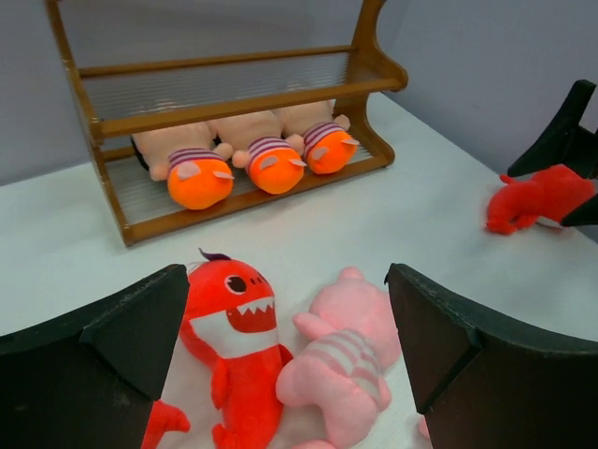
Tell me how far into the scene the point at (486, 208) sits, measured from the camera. Roughly 68.9 centimeters
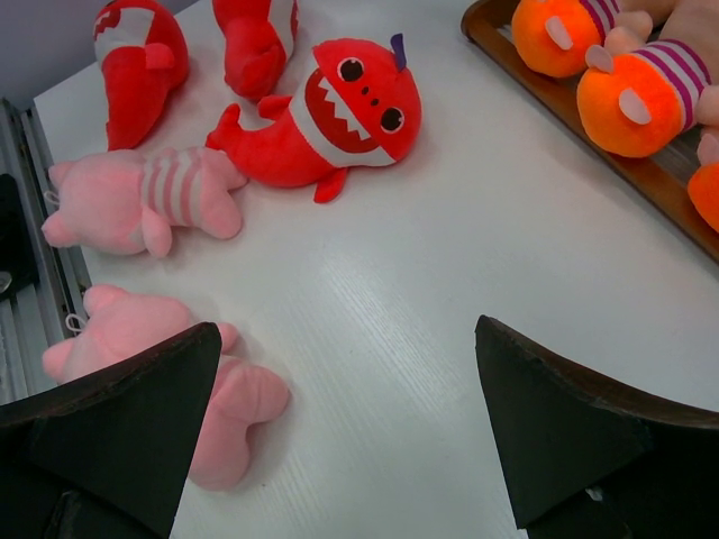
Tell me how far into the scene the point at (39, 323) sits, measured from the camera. Roughly 46.1 centimeters
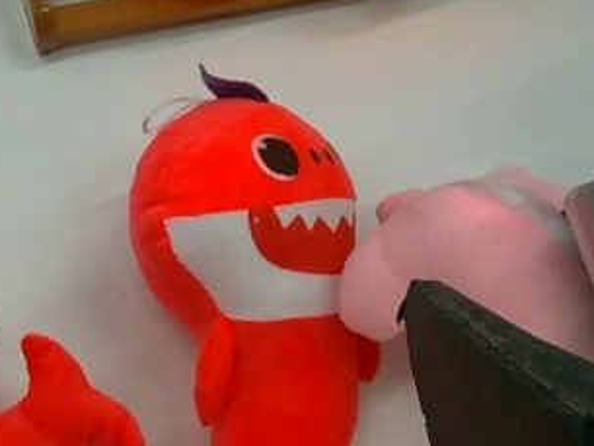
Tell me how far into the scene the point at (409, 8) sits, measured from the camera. Roughly 53.1 centimeters
